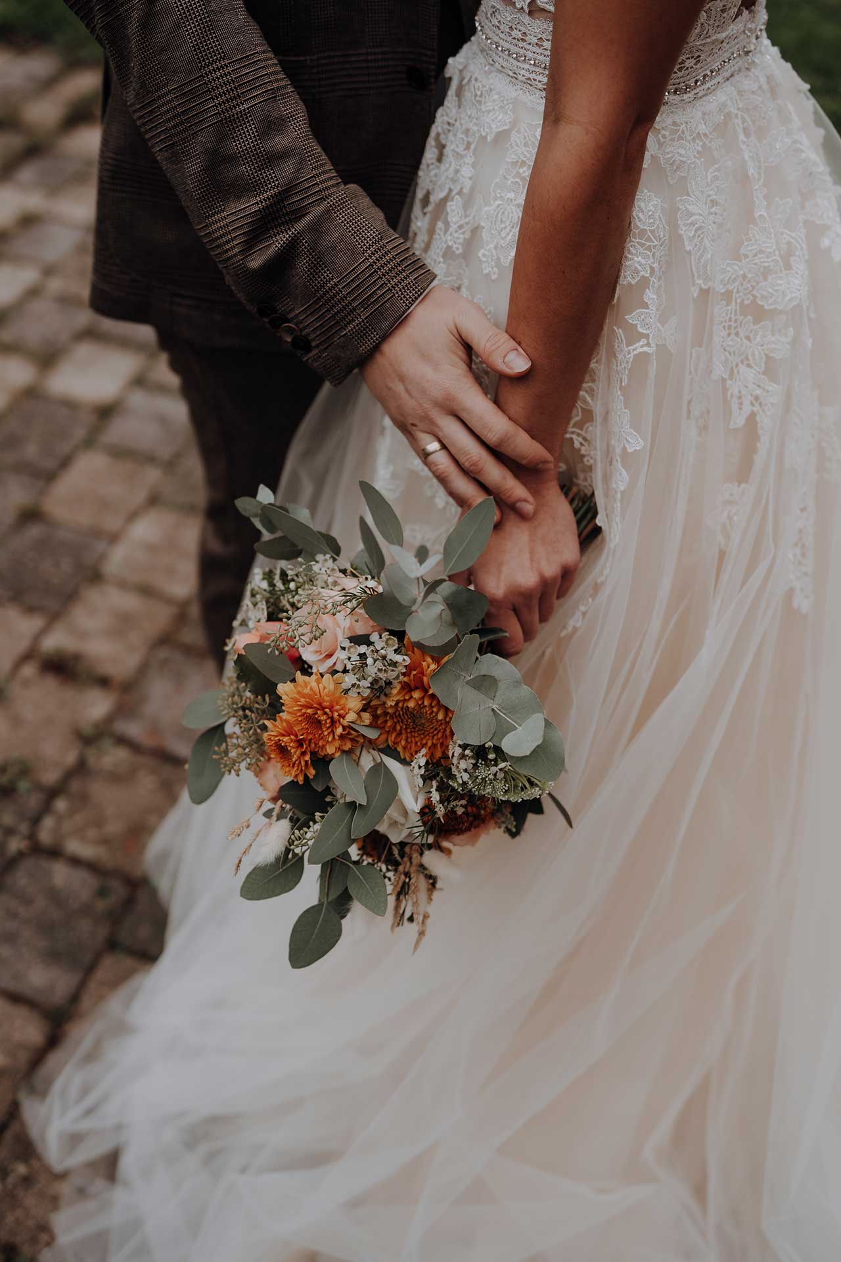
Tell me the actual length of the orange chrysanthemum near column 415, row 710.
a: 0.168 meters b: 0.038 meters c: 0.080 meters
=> c
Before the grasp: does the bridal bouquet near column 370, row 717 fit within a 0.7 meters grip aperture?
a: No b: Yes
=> b
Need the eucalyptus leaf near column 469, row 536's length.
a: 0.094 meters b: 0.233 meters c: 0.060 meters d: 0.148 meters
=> c
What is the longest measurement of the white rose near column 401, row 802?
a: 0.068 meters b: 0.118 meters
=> a
